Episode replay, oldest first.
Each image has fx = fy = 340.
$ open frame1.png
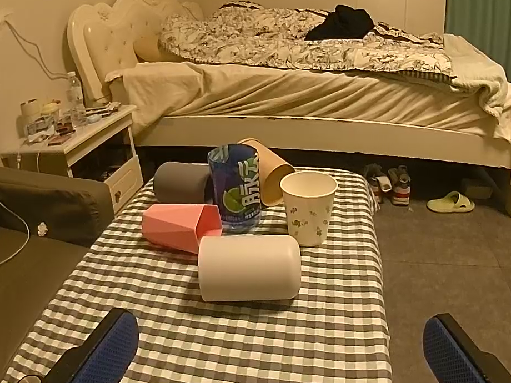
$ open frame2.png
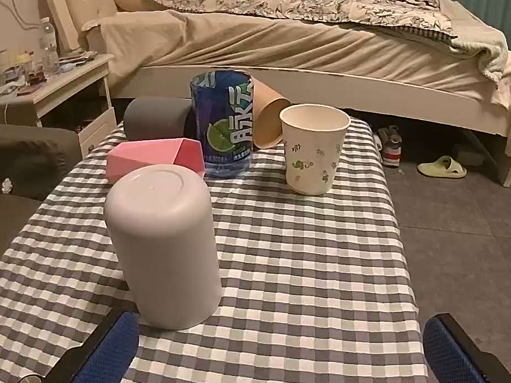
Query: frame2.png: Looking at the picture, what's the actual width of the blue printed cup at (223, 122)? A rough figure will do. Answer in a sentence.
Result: I'd say 6 cm.
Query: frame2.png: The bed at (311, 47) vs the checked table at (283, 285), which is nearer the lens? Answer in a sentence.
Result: The checked table is closer.
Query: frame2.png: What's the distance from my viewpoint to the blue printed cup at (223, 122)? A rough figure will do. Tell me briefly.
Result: 34 cm from the camera.
